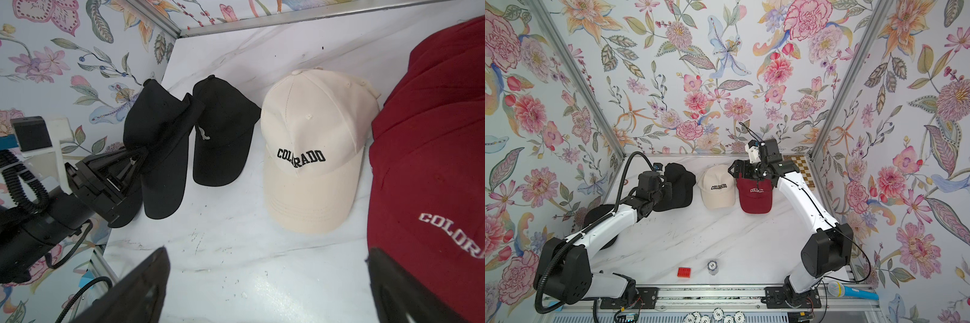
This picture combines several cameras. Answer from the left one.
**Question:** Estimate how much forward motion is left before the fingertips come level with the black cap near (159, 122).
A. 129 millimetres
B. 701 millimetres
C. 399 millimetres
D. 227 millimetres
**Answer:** D

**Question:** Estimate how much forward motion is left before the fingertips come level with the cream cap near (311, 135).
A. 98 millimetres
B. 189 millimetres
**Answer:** B

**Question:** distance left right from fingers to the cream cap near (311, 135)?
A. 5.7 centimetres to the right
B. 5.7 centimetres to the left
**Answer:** A

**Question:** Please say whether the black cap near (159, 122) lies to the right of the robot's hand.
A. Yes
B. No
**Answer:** B

